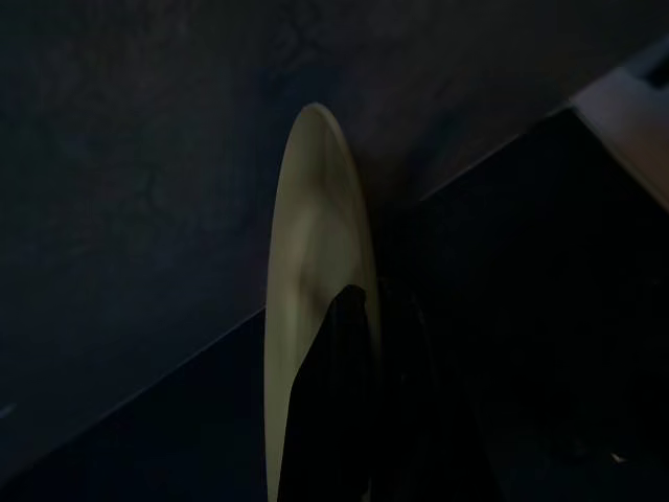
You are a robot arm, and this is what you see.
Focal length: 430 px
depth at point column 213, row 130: 9.5 inches
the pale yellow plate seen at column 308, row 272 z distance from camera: 8.5 inches
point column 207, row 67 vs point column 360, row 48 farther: Point column 360, row 48
